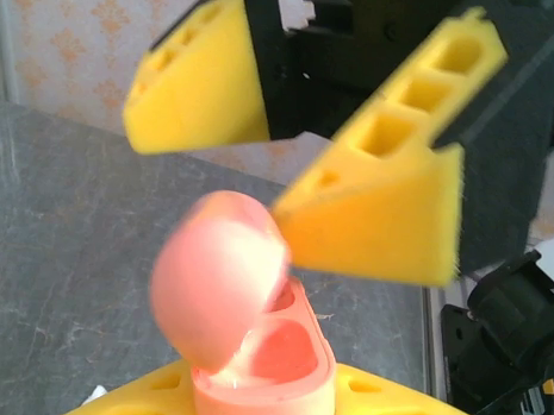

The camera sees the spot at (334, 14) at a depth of 18 cm.
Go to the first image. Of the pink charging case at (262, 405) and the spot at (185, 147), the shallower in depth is the pink charging case at (262, 405).
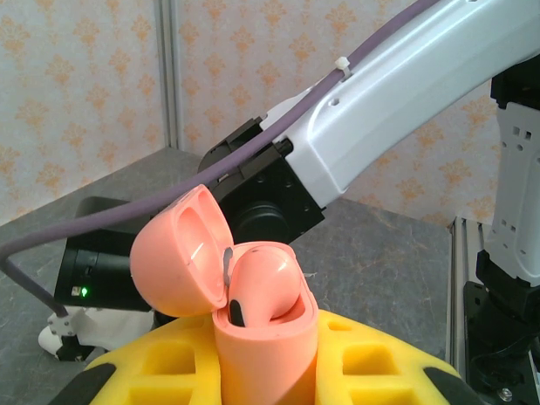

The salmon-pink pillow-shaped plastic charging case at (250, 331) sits 6 cm from the camera.
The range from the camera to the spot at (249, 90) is 80 cm.
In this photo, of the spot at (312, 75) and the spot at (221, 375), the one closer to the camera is the spot at (221, 375).
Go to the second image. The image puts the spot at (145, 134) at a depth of 86 cm.
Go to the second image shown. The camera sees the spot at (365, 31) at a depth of 64 cm.
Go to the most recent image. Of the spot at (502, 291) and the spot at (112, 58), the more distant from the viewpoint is the spot at (112, 58).
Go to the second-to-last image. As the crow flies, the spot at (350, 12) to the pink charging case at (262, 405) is 15 cm.
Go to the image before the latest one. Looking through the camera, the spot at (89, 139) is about 69 cm away.
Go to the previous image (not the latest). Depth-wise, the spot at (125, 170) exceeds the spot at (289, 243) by 54 cm.
